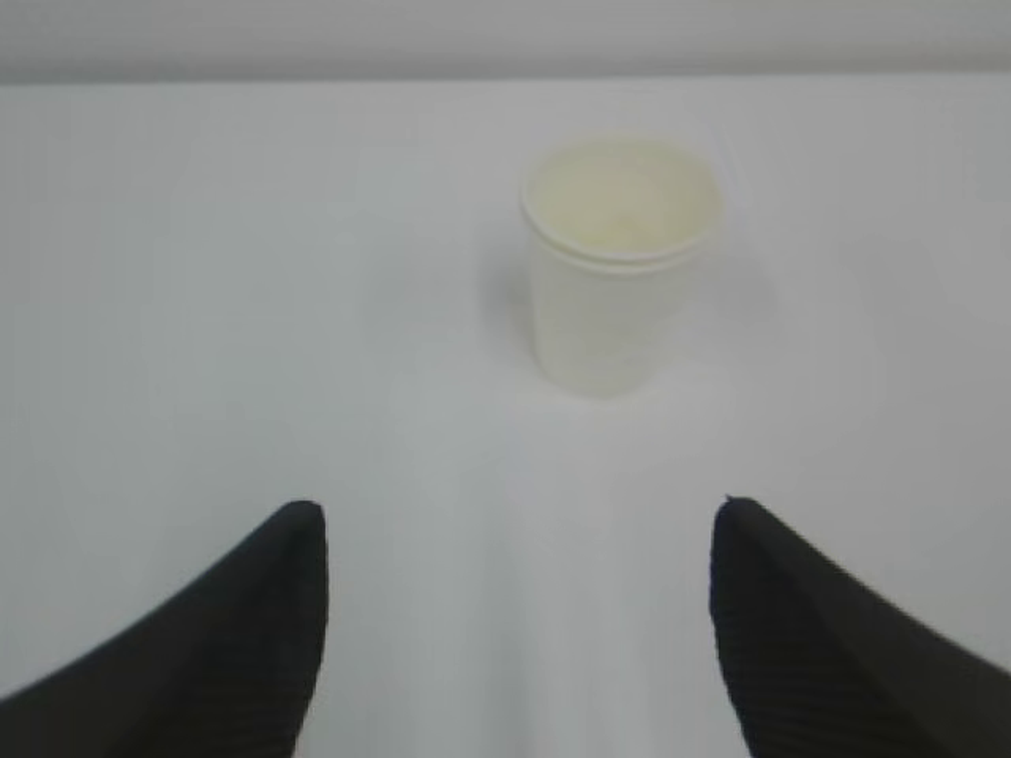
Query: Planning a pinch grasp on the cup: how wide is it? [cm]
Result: 6.0 cm
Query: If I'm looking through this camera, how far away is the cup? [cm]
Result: 30.6 cm
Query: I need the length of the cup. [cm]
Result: 10.1 cm
